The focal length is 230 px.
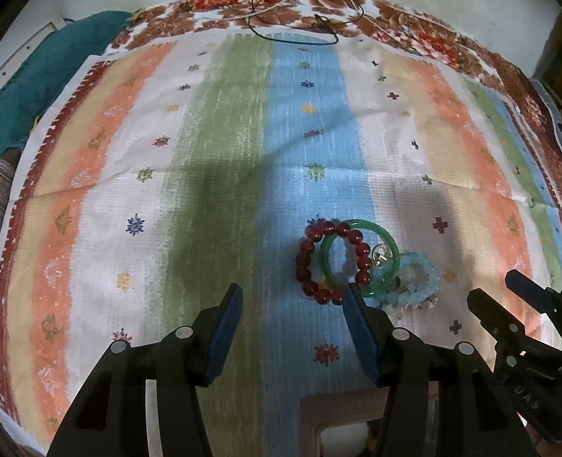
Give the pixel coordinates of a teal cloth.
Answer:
[30, 84]

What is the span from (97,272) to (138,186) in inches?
4.06

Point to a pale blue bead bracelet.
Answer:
(429, 285)

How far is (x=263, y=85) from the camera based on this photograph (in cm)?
29.3

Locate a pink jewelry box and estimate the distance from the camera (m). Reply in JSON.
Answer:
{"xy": [311, 418], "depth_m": 0.147}

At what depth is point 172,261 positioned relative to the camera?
19.4 cm

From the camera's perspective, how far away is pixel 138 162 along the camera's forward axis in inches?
9.23

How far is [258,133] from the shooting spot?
10.10 inches

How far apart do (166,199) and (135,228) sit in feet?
0.15

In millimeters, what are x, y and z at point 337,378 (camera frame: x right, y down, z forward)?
(46, 126, 164)

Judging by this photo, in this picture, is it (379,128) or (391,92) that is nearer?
(379,128)

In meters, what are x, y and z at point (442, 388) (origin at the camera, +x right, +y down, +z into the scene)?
(0.057, 0.057, 0.053)

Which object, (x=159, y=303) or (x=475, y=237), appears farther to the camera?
(x=475, y=237)

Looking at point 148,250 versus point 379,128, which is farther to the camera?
point 379,128

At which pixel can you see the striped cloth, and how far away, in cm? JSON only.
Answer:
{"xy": [136, 171], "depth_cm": 22.8}

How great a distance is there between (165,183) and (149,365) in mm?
201

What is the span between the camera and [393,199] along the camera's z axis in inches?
8.95

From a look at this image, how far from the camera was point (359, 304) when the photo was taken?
3.75 inches

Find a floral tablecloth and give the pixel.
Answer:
(421, 38)

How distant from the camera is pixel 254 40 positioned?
35.8 cm

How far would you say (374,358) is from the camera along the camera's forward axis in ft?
0.22

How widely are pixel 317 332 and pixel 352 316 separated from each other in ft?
0.30

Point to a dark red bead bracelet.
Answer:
(307,262)
